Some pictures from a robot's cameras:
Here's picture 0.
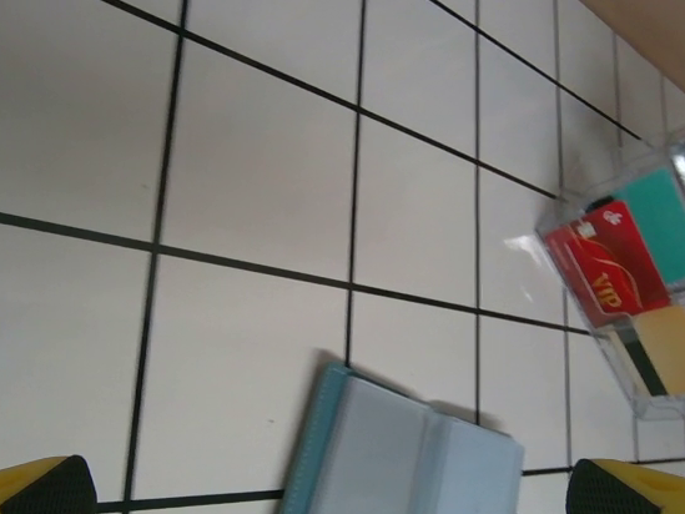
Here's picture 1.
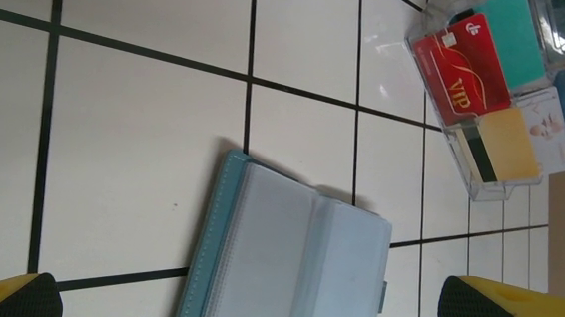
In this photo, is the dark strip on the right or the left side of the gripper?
Left
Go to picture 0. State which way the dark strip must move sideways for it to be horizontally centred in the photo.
Right
